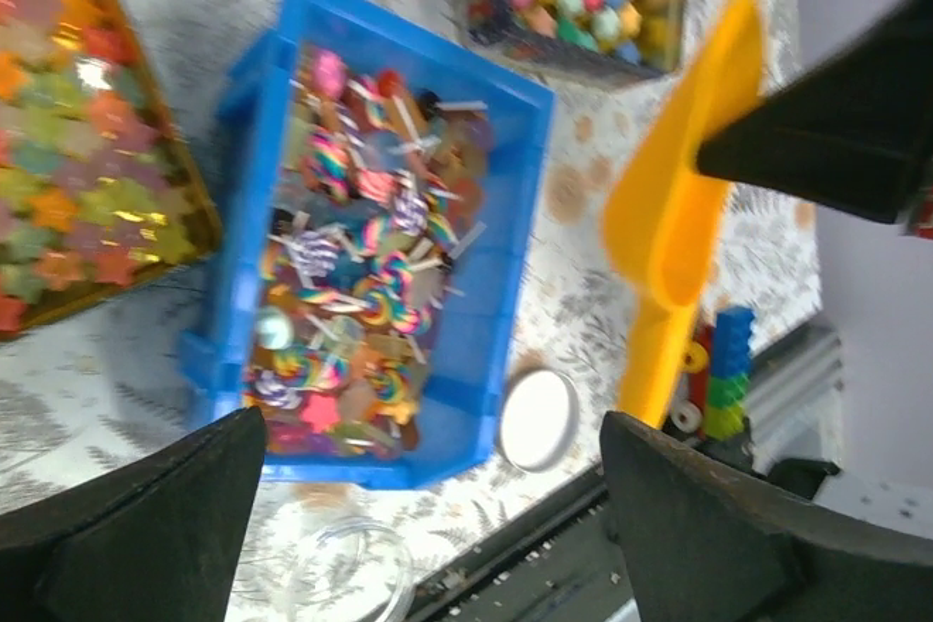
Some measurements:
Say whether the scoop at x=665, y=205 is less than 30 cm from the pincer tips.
Yes.
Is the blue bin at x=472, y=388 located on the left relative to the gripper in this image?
No.
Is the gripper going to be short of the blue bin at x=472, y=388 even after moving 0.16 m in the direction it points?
No.
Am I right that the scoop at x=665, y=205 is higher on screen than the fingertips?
Yes.
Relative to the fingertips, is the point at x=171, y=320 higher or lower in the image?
Higher.
